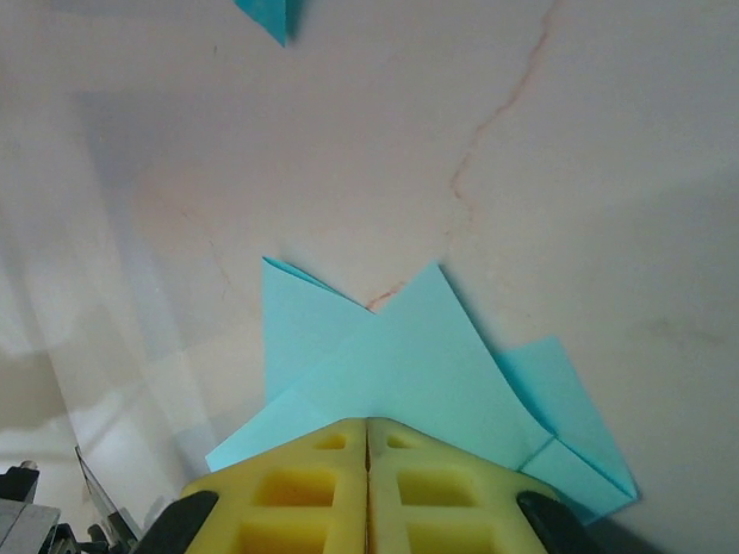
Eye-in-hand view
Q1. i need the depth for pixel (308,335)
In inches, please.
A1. 4.1

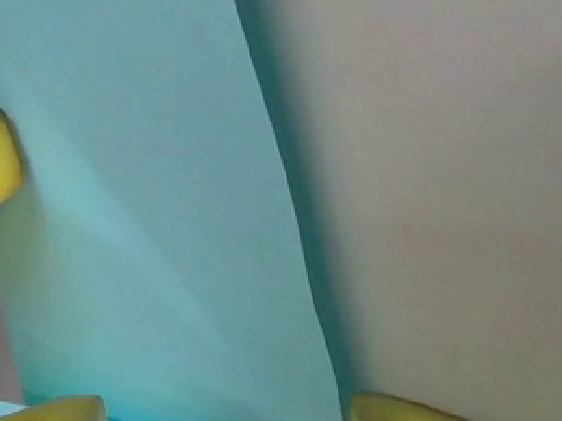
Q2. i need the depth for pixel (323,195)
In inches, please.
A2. 3.4

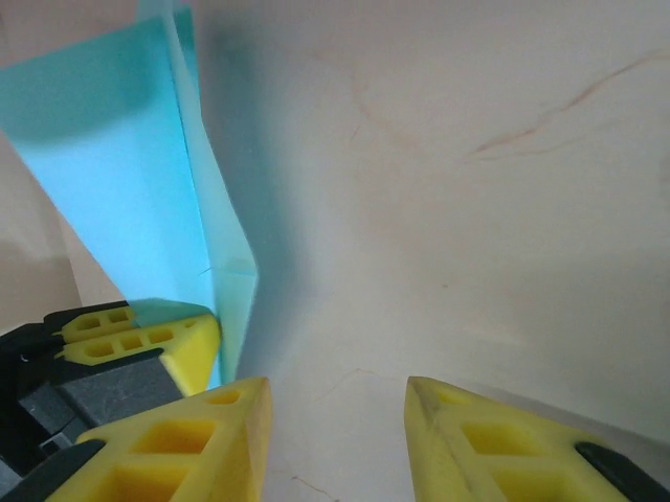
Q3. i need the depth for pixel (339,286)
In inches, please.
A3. 5.8

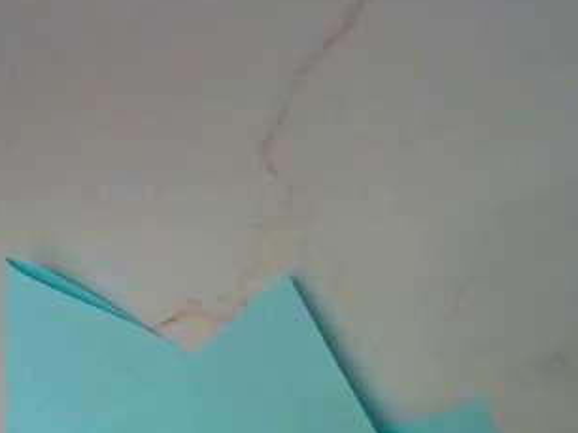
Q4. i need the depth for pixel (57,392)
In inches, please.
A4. 4.0

